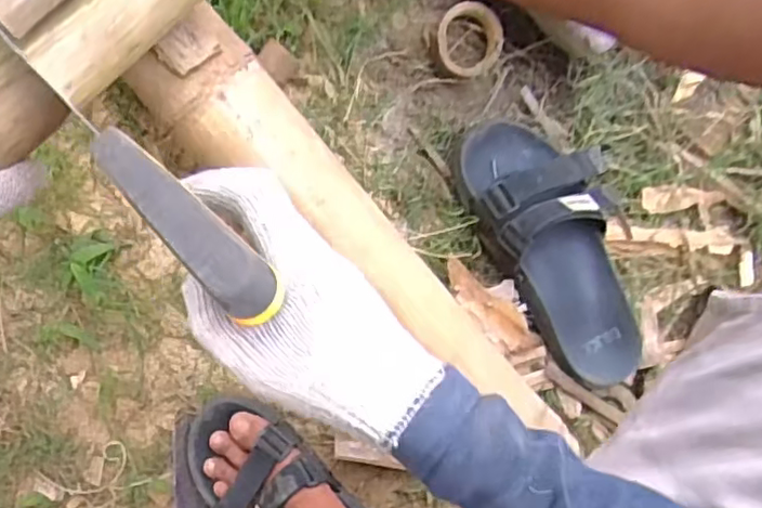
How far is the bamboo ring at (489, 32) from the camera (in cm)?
64.1
